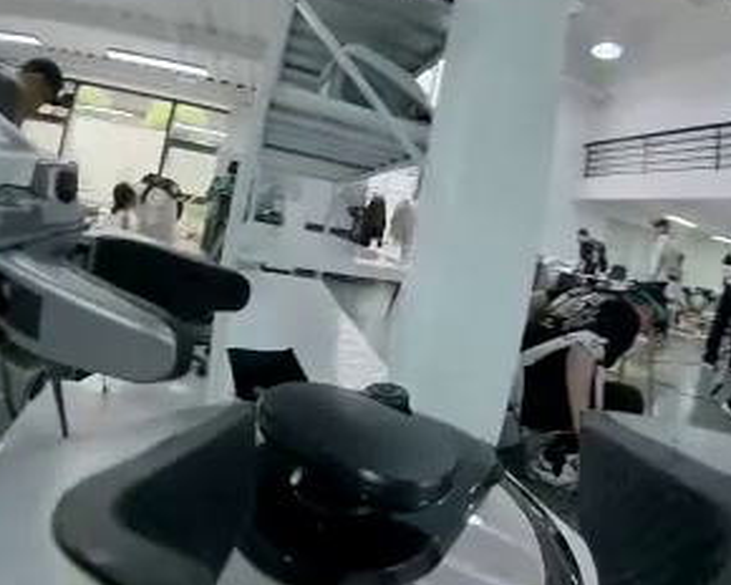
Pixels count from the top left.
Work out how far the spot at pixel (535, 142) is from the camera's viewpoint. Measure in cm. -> 78.6
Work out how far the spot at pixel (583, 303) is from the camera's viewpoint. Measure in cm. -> 127.0
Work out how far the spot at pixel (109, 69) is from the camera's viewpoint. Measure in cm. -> 405.9
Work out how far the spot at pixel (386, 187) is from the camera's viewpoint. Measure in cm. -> 577.7
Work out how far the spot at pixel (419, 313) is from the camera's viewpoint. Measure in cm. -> 87.1
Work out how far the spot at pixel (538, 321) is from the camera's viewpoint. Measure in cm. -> 138.1
